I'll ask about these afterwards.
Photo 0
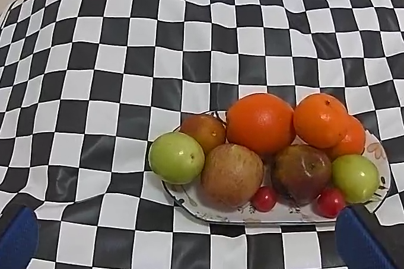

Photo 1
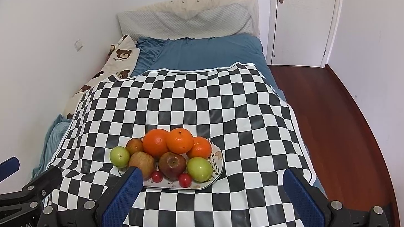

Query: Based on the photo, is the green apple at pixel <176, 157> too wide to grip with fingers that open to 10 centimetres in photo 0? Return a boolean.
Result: False
